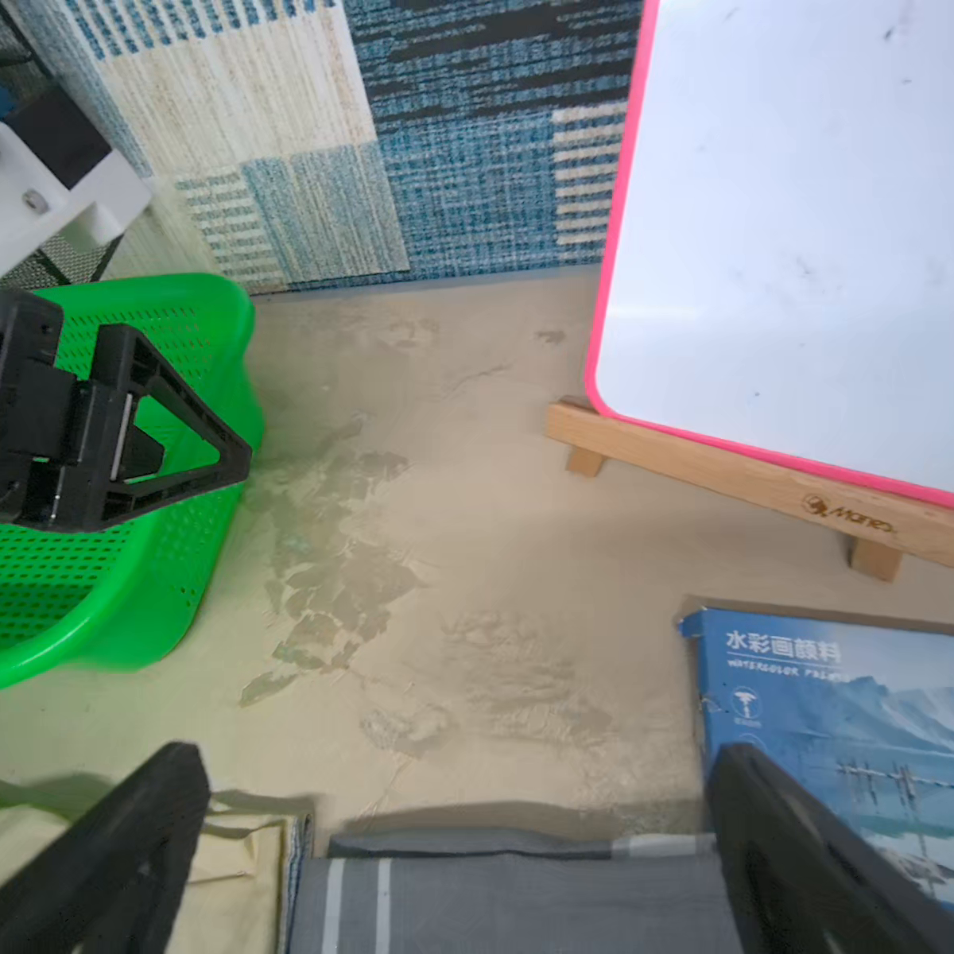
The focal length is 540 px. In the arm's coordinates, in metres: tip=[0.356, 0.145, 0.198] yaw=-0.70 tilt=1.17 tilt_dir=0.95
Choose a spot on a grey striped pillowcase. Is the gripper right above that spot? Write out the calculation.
Grey striped pillowcase: at (512, 901)
Where the gripper would land: (532, 882)
Error right in the picture ≈ -0.009 m
Error up in the picture ≈ -0.006 m
Picture right, in the arm's axes = (cos(yaw), sin(yaw)) = (cos(-0.70), sin(-0.70)) = (0.765, -0.644)
Picture up, in the arm's axes = (-sin(yaw), cos(yaw)) = (0.644, 0.765)
Move = error right × picture right + error up × picture up = -0.009 × (0.765, -0.644) + (-0.006) × (0.644, 0.765) = (-0.011, 0.001) m
New position = tip + move = (0.356, 0.145) + (-0.011, 0.001) = (0.345, 0.146) m
Distance to move = √((-0.011)² + 0.001²) = 0.011 m
Lined up (within 0.02 m)? 0.011 < 0.02, so yes
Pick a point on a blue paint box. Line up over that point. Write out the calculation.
Blue paint box: at (941, 744)
Where the gripper would land: (532, 882)
Error right in the picture ≈ 0.171 m
Error up in the picture ≈ 0.041 m
Picture right, in the arm's axes = (cos(yaw), sin(yaw)) = (cos(-0.70), sin(-0.70)) = (0.765, -0.644)
Picture up, in the arm's axes = (-sin(yaw), cos(yaw)) = (0.644, 0.765)
Move = error right × picture right + error up × picture up = 0.171 × (0.765, -0.644) + 0.041 × (0.644, 0.765) = (0.157, -0.079) m
New position = tip + move = (0.356, 0.145) + (0.157, -0.079) = (0.513, 0.066) m
Distance to move = √(0.157² + (-0.079)²) = 0.176 m
Lined up before the move (within 0.02 m)? 0.176 ≥ 0.02, so no
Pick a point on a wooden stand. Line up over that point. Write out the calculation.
Wooden stand: at (761, 487)
Where the gripper would land: (532, 882)
Error right in the picture ≈ 0.126 m
Error up in the picture ≈ 0.140 m
Picture right, in the arm's axes = (cos(yaw), sin(yaw)) = (cos(-0.70), sin(-0.70)) = (0.765, -0.644)
Picture up, in the arm's axes = (-sin(yaw), cos(yaw)) = (0.644, 0.765)
Move = error right × picture right + error up × picture up = 0.126 × (0.765, -0.644) + 0.140 × (0.644, 0.765) = (0.187, 0.026) m
New position = tip + move = (0.356, 0.145) + (0.187, 0.026) = (0.543, 0.171) m
Distance to move = √(0.187² + 0.026²) = 0.189 m
Lined up before the move (within 0.02 m)? 0.189 ≥ 0.02, so no
